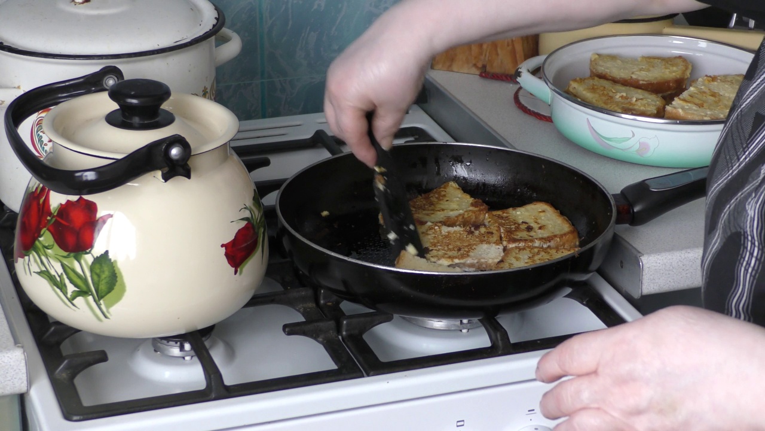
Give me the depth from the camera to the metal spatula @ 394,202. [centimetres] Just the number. 97.3
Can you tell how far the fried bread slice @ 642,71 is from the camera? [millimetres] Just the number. 1207
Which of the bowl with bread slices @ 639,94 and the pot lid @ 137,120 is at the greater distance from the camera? bowl with bread slices
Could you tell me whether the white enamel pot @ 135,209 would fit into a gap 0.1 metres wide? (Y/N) N
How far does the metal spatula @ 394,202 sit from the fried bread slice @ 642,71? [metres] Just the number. 0.381
